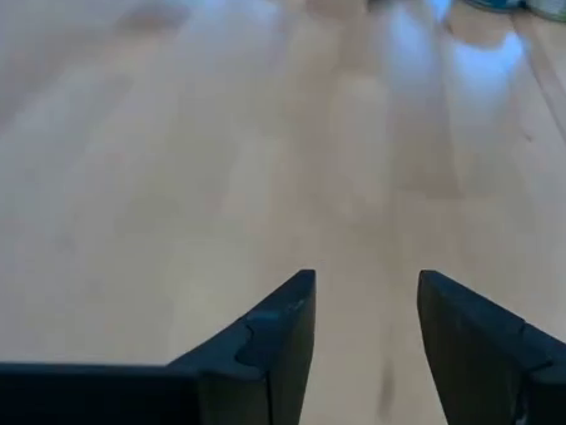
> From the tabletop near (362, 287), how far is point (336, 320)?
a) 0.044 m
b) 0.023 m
b) 0.023 m
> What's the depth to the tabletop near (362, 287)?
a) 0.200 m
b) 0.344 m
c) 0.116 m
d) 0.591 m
a) 0.200 m
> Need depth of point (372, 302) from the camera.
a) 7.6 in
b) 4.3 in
a) 7.6 in
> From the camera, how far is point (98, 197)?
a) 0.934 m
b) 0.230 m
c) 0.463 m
b) 0.230 m
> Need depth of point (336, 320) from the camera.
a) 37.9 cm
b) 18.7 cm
b) 18.7 cm
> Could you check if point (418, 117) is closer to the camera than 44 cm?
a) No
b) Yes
b) Yes
